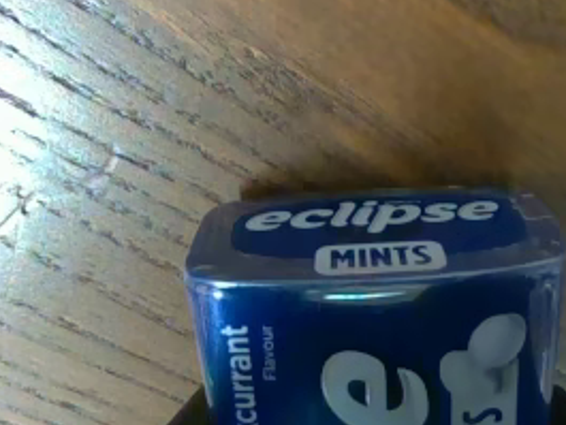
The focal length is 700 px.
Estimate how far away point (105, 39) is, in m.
0.080
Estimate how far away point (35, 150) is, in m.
0.084
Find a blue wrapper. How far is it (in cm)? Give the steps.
Position in the image: (376, 295)
Edge pixels: (206, 382), (552, 382)
Apparent span = 552 - 206 = 346 px
Actual span ≈ 3.5 cm
Depth = focal length * actual span / apparent span = 700 * 3.5 / 346 = 7.1 cm
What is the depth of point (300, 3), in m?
0.079
